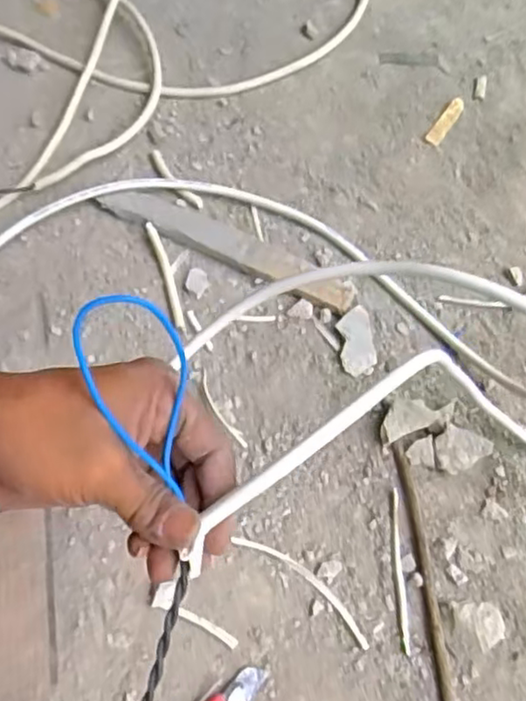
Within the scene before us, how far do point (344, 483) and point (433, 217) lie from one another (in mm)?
271

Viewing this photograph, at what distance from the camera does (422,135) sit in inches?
27.08

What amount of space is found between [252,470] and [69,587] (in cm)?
17.2

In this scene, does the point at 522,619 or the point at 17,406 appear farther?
the point at 522,619

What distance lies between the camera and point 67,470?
0.917 feet

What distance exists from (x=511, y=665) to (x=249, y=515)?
23.3cm

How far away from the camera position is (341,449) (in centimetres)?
55.9

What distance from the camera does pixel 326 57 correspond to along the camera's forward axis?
72.8cm

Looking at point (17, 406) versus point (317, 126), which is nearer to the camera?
point (17, 406)

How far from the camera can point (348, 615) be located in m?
0.502

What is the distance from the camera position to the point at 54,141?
2.231 feet

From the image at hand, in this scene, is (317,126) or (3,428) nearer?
(3,428)

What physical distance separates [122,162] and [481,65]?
1.291 ft

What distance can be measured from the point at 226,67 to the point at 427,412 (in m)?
0.425

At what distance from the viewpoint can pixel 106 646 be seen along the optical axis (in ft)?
1.628

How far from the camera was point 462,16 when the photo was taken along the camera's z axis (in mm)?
758

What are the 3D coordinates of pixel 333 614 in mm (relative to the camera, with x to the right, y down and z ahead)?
(56, 207, 503)

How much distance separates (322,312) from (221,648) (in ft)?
0.972

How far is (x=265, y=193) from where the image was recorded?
66.9 cm

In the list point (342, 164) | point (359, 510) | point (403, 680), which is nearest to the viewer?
point (403, 680)

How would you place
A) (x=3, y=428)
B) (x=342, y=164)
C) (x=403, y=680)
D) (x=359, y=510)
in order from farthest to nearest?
1. (x=342, y=164)
2. (x=359, y=510)
3. (x=403, y=680)
4. (x=3, y=428)

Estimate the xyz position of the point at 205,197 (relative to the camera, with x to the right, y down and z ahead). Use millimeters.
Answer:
(-55, -146, 659)

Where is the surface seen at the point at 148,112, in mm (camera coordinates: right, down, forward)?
(-114, -237, 693)
